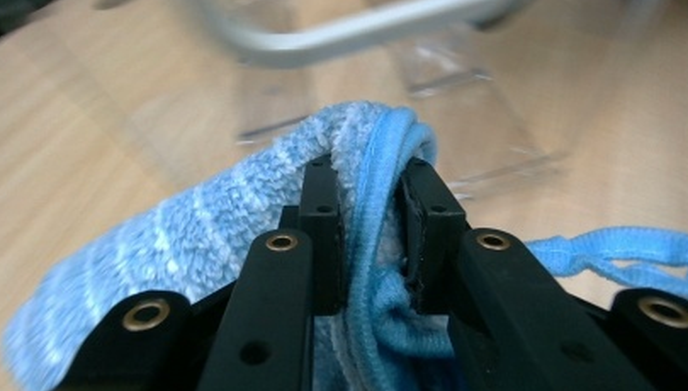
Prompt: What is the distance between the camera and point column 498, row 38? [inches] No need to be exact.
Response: 9 in

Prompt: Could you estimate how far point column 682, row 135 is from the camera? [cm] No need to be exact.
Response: 16 cm

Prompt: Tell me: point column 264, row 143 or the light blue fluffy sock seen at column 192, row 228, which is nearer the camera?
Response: The light blue fluffy sock seen at column 192, row 228

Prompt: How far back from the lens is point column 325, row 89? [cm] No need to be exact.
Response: 23 cm

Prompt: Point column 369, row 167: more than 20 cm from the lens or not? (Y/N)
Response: N

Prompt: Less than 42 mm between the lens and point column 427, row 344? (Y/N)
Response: N

